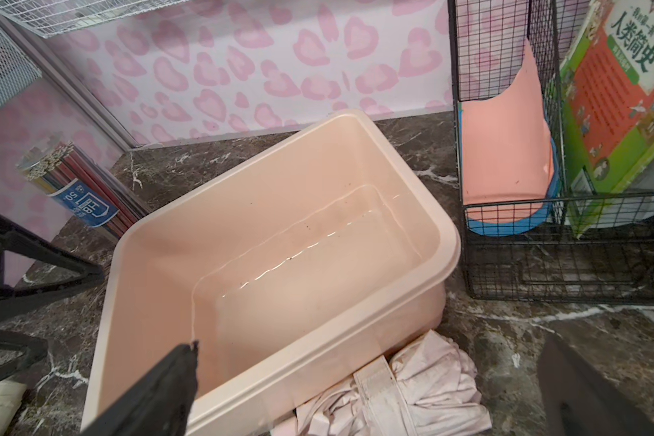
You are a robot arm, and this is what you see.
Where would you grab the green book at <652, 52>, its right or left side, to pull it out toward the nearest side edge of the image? right
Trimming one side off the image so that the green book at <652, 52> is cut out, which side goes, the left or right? right
